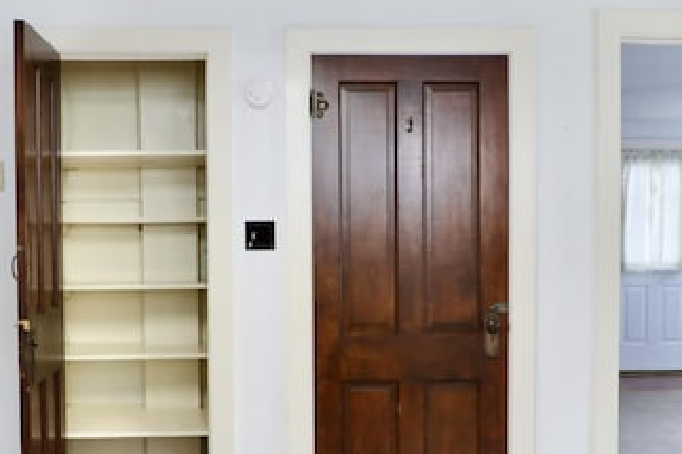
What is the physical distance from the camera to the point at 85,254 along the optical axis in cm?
390

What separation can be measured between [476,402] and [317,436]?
649 mm

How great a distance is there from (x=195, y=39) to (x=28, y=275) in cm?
113

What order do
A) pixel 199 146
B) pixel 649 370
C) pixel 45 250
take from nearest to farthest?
pixel 45 250
pixel 199 146
pixel 649 370

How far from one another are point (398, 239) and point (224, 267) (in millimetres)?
691

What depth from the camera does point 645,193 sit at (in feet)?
25.8

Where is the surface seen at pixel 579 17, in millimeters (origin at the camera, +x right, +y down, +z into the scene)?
(953, -830, 3344)

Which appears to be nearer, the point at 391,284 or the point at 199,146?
the point at 391,284

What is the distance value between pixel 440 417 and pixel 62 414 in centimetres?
148

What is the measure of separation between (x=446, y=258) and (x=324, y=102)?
78cm

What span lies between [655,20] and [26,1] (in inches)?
97.7

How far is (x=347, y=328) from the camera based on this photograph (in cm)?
329

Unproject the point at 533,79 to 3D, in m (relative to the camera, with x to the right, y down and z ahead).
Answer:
(0.76, -0.58, 3.30)

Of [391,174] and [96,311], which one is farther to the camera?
[96,311]

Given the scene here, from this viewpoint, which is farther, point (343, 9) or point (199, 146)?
point (199, 146)

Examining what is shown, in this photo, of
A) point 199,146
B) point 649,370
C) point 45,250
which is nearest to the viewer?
point 45,250

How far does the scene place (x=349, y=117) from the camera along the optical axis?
10.9 ft

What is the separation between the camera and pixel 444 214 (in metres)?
3.30

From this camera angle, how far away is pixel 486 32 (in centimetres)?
330

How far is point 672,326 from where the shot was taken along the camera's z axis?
783cm

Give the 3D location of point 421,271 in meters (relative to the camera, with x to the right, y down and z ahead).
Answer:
(0.32, 0.18, 3.30)

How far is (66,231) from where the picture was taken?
12.8 ft

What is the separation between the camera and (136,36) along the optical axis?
332 centimetres
